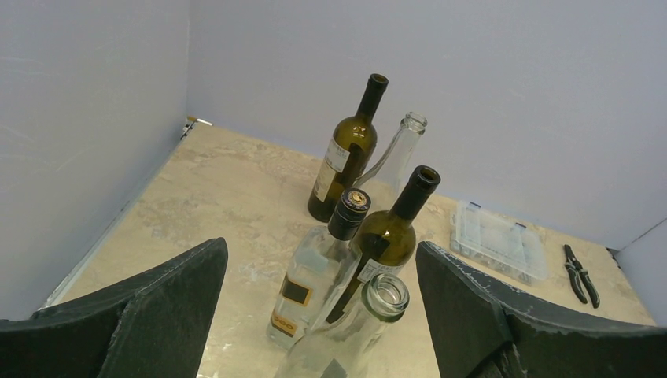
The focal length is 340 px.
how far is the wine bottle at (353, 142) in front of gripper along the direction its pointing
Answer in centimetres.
About 34.2 cm along the axis.
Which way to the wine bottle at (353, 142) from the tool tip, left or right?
Right for the wine bottle at (353, 142).
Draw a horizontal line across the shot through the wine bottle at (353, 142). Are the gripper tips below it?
Yes.
